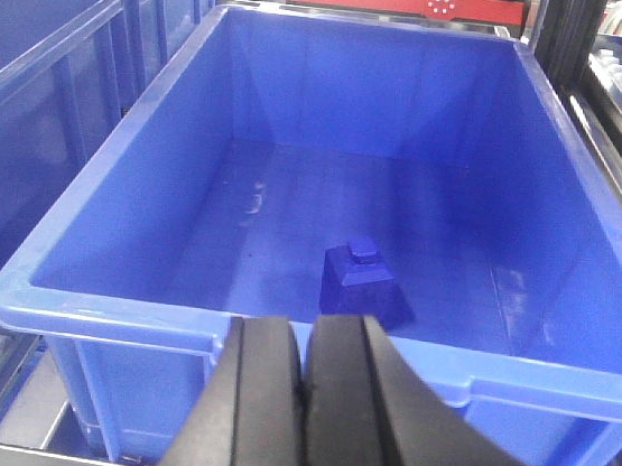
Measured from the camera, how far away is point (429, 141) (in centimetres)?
68.1

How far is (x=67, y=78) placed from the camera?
1.749 feet

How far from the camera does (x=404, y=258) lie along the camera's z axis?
563 mm

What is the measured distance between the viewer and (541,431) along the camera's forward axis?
0.297 metres

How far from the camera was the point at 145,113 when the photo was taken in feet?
1.367

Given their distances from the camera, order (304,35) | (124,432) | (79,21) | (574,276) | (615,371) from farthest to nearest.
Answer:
(304,35) > (79,21) > (574,276) > (124,432) > (615,371)

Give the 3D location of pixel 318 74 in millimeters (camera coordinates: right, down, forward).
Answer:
(10, -188, 647)

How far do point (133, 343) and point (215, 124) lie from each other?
0.382 metres

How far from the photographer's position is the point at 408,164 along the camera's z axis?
69.3 centimetres

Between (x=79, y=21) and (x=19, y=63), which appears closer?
(x=19, y=63)

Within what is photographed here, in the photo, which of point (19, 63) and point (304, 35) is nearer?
point (19, 63)

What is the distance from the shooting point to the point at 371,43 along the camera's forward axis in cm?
61.9

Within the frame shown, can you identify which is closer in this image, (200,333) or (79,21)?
(200,333)

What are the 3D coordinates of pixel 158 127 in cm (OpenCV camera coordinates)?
(-12.1, -8.4, 43.6)

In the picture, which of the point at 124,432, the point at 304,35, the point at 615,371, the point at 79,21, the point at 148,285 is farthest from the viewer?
the point at 304,35

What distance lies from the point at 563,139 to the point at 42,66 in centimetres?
44.3

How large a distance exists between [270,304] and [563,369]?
279 millimetres

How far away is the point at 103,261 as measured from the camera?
0.366m

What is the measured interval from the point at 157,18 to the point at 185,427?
0.768 meters

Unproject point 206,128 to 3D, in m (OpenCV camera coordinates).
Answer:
(-0.109, -0.110, 0.576)

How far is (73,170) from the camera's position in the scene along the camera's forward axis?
1.941 feet

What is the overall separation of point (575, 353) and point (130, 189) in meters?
0.323

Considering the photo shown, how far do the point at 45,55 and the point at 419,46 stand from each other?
0.384 m
